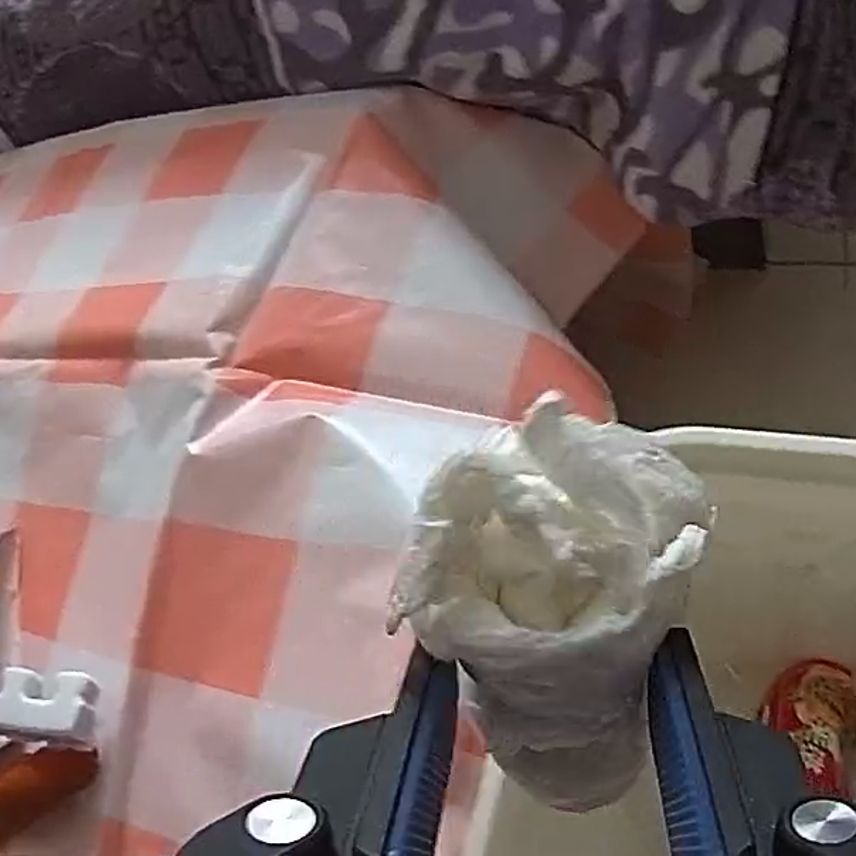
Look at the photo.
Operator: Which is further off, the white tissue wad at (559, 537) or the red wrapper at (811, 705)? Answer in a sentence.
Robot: Between the white tissue wad at (559, 537) and the red wrapper at (811, 705), the greater distance from the camera belongs to the red wrapper.
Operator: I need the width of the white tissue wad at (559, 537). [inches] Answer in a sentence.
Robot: Side to side, the width of the white tissue wad at (559, 537) is about 1.4 inches.
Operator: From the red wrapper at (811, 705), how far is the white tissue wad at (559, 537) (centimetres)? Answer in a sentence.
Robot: The distance separating the red wrapper at (811, 705) and the white tissue wad at (559, 537) is roughly 35.4 centimetres.
